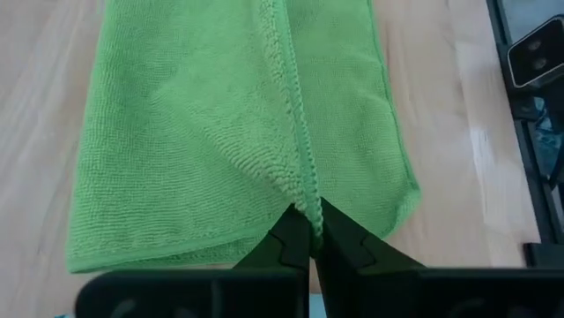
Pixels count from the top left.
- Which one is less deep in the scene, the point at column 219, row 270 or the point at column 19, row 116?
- The point at column 219, row 270
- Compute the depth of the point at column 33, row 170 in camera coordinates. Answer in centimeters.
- 16.7 centimeters
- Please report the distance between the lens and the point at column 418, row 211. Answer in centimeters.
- 19.8 centimeters
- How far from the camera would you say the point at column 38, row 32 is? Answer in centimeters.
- 19.8 centimeters
